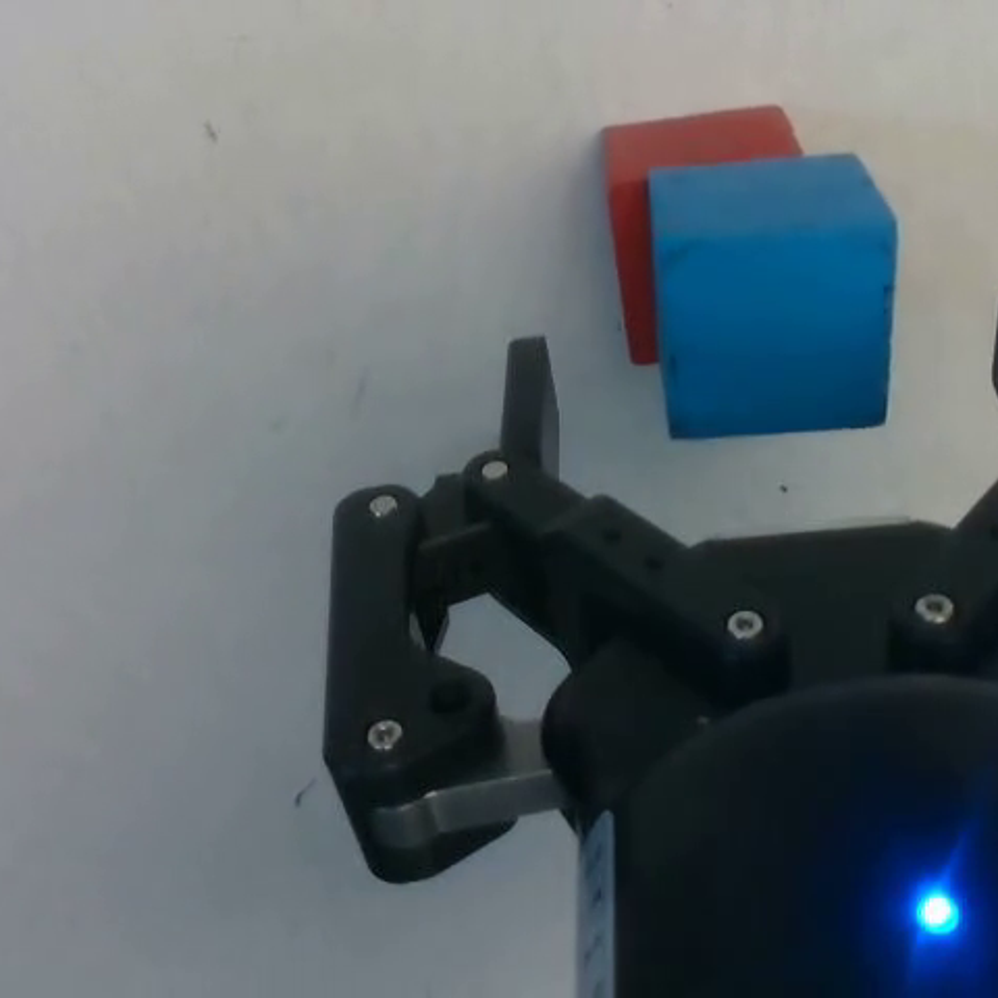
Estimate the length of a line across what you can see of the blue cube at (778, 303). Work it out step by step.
Physical span ≈ 5.8 cm
Edge pixels: (769, 161), (787, 431)
Span in the image = √((787 − 769)² + (431 − 161)²) = 271 px
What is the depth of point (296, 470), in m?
0.40
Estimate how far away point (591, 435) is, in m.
0.40
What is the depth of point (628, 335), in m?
0.32
